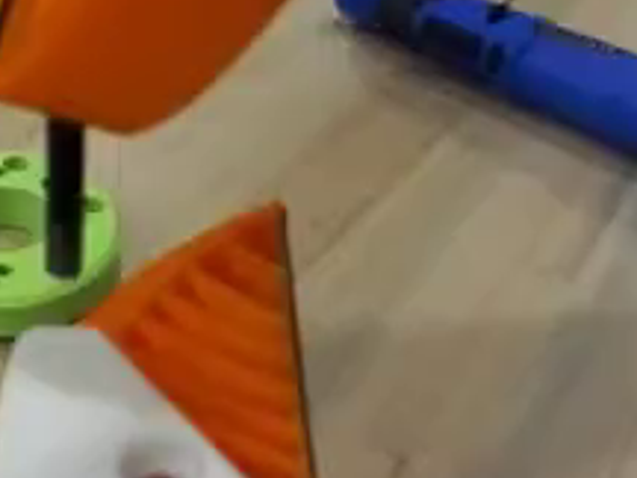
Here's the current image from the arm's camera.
**Question:** Say the depth of pixel (314, 137). Round it.
**Answer:** The depth is 20 inches.

**Question:** Based on this photo, what's the distance between pixel (547, 190) and pixel (496, 302)? Round it.
**Answer:** About 4 inches apart.

**Question:** In this image, is pixel (491, 258) over 30 inches away from the camera?
**Answer:** Nope

**Question:** Compute the depth of pixel (331, 19) in camera coordinates. Round it.
**Answer:** I'd say 24 inches.

